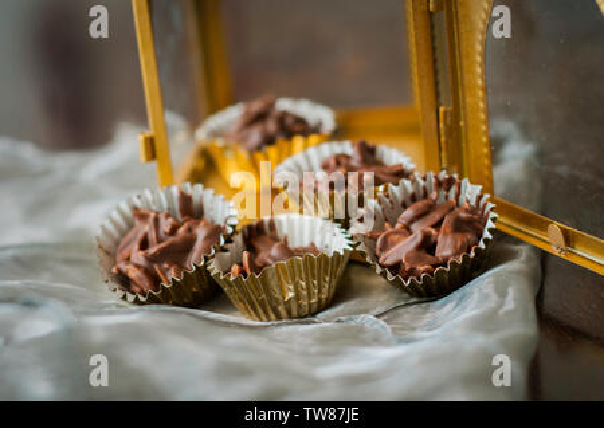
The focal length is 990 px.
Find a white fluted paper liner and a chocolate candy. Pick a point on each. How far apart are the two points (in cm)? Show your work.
White fluted paper liner: pixel (396, 208), depth ≈ 33.3 cm
Chocolate candy: pixel (427, 236), depth ≈ 30.9 cm
Difference in the image plane ≈ 1.1 cm
Depth difference = 33.3 − 30.9 = 2.4 cm
Distance = √(difference in the image plane² + depth difference²) = √(1.1² + 2.4²) = 2.6 cm
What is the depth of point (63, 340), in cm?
28.2
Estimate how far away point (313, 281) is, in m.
0.305
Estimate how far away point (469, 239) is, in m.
0.307
